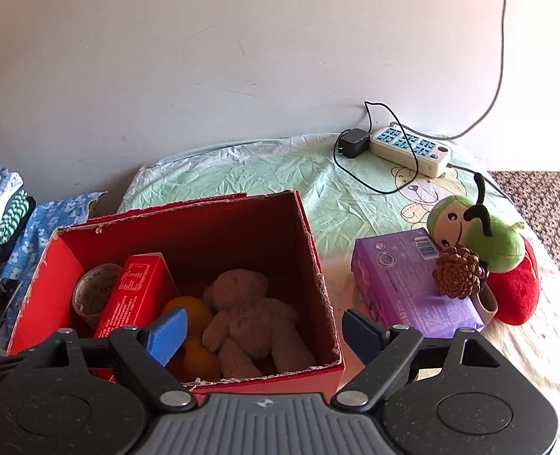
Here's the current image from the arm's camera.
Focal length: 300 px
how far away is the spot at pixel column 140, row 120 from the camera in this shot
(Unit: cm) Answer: ~58.9 cm
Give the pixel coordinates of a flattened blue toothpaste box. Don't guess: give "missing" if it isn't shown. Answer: missing
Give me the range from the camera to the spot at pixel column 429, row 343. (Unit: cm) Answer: ~8.4 cm
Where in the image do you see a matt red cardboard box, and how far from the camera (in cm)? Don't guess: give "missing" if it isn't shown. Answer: column 315, row 266, 23.5 cm
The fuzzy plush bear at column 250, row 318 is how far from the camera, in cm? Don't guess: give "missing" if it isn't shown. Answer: ~30.0 cm
